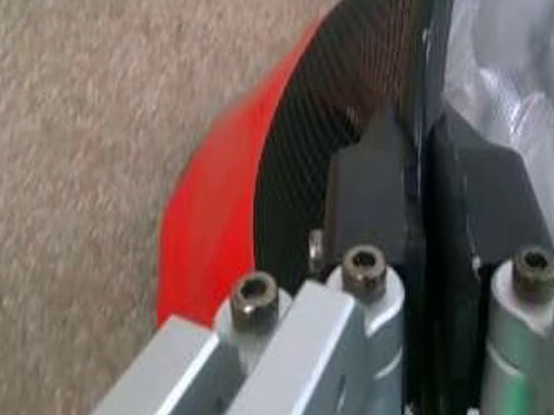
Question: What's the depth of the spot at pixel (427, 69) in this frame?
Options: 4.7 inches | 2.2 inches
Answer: 4.7 inches

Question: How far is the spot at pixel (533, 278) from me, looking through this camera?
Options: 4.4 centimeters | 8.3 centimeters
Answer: 8.3 centimeters

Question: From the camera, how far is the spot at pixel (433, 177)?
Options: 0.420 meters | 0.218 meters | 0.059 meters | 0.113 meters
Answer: 0.113 meters

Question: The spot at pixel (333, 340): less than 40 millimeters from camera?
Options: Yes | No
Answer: No

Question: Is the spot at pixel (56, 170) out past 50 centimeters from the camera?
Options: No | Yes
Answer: No

